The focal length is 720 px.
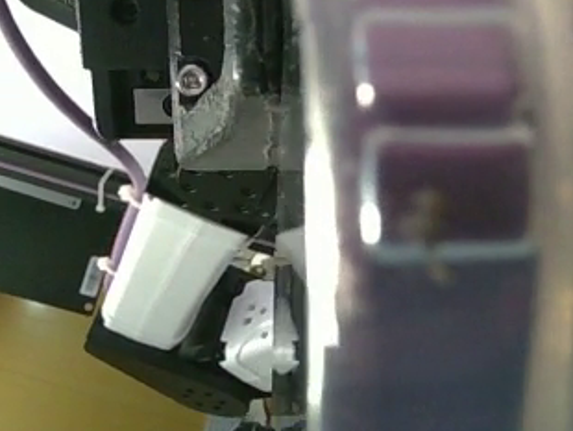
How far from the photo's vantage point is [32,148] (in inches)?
30.63

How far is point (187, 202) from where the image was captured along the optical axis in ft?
1.11

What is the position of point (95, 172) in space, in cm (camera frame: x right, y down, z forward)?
(-20.4, -4.6, 77.9)

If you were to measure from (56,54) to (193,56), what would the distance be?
1.973ft

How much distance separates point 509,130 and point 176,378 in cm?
45.9

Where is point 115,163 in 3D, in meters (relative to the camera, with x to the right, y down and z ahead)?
(-0.181, -0.056, 0.777)

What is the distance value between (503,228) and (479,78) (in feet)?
0.04

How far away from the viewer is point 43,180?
781mm

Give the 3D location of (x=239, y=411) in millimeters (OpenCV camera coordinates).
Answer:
(-32, 137, 508)

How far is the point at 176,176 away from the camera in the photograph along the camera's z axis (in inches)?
12.60

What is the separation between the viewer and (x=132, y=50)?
0.17 metres

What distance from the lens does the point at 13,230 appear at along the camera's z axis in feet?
2.99

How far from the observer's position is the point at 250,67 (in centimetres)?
9.0

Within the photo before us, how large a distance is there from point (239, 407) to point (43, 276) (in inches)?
20.00

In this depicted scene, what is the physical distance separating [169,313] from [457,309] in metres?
0.40

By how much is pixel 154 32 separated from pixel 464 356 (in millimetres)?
137

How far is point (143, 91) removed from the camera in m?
0.18

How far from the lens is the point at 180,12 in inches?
5.75
